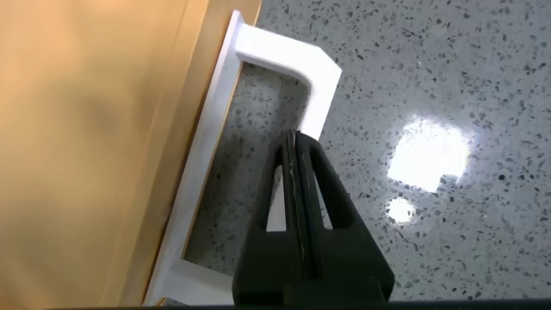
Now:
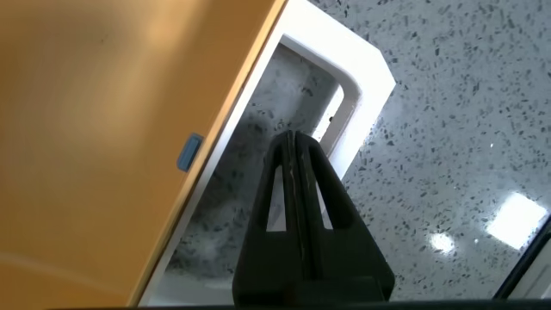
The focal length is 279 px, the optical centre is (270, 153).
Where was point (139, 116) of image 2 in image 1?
hidden
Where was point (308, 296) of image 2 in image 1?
on the gripper
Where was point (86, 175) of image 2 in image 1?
hidden
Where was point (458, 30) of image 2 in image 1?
out of view
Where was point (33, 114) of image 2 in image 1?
hidden
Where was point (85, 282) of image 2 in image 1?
out of view
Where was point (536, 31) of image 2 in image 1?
out of view
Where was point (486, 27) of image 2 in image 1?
out of view
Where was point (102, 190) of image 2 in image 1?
hidden
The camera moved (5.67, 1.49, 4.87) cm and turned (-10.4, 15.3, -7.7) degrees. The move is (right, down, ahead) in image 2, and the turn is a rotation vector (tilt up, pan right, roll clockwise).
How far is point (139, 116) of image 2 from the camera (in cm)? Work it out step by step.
Same point in image 1: hidden, so can't triangulate
Depth ≈ 13.7 cm
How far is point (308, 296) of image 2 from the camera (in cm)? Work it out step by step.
Same point in image 1: it moves with the camera, so can't triangulate
Depth ≈ 6.9 cm
